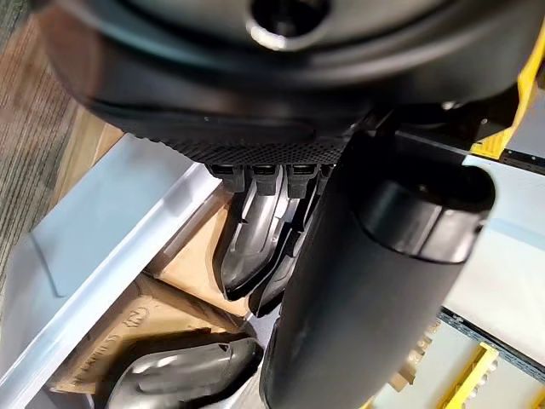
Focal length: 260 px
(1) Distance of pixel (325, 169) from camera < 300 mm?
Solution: yes
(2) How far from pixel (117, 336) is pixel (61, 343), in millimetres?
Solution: 88
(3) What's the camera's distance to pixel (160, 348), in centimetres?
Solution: 33.9
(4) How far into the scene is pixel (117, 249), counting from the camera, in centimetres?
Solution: 23.9
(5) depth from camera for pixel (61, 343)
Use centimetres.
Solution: 22.2
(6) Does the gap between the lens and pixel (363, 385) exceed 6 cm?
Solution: yes
